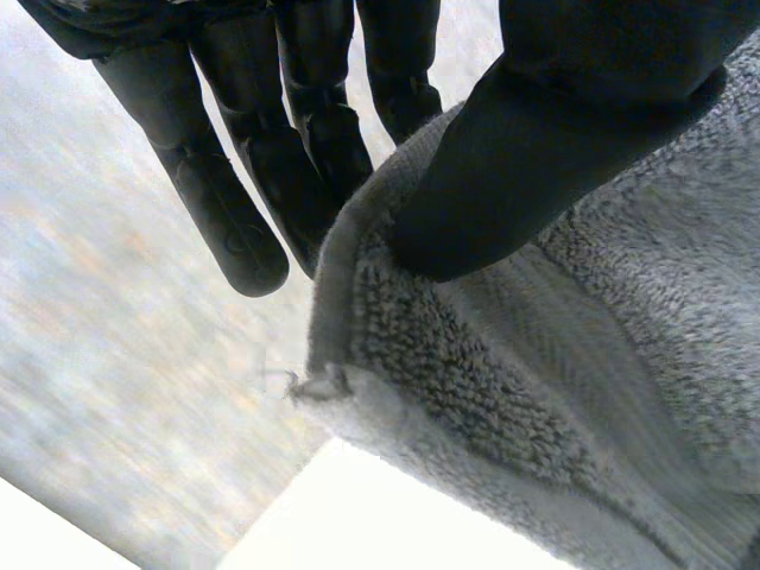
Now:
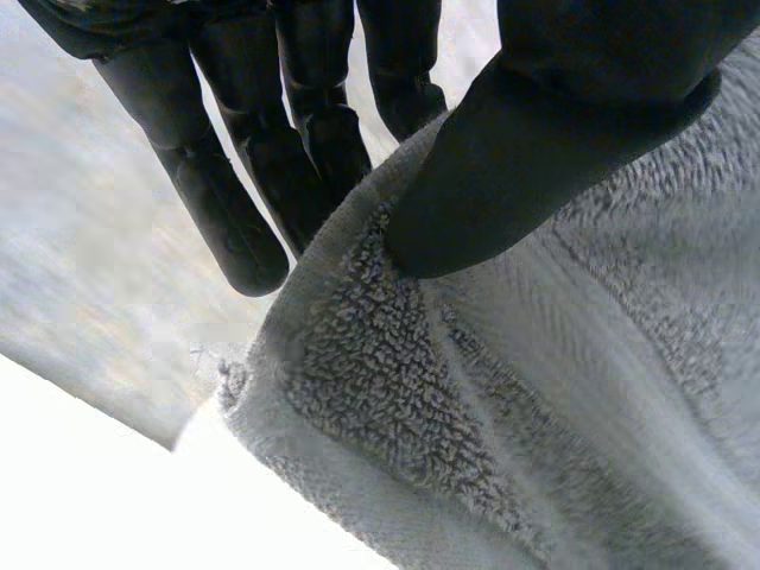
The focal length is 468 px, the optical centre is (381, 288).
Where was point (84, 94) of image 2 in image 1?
[138, 241]
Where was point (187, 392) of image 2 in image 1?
[217, 534]
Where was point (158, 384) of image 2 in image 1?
[188, 525]
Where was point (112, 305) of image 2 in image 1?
[147, 442]
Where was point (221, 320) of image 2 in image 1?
[256, 453]
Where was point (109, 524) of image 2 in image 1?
out of view
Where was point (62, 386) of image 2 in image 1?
[90, 531]
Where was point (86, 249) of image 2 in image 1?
[126, 387]
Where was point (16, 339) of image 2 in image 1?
[50, 480]
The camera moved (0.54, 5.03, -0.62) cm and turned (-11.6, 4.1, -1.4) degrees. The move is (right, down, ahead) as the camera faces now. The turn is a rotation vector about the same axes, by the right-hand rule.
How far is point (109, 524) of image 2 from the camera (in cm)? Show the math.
Same point in image 1: out of view, so can't triangulate
Depth by eye ~ 50.9 cm
